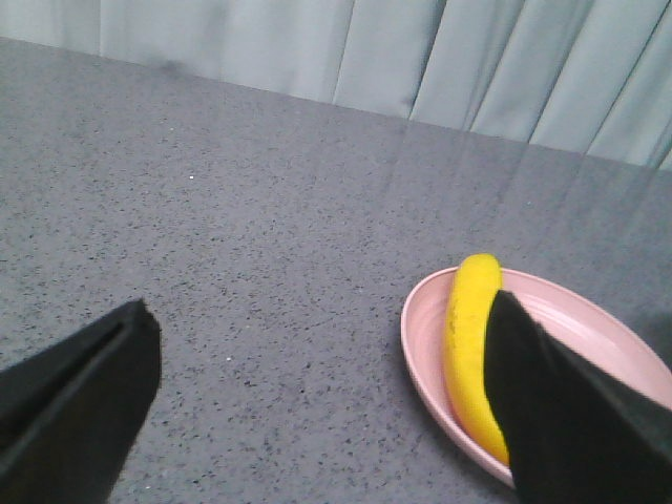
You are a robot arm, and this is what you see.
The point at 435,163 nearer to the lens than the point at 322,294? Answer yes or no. No.
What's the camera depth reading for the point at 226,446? 10.7 inches.
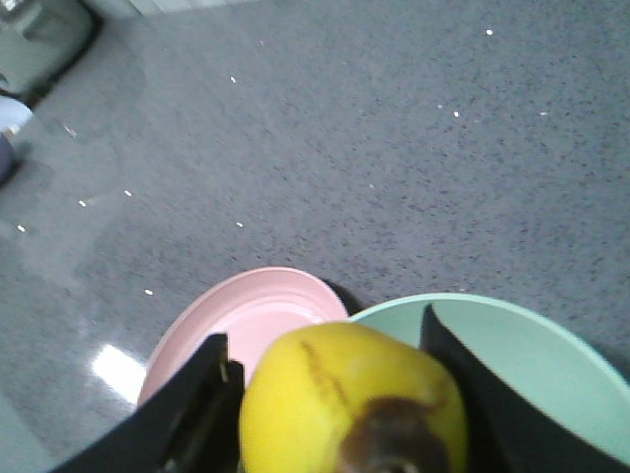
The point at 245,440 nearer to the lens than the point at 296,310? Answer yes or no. Yes.
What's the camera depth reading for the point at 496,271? 14.6 inches.
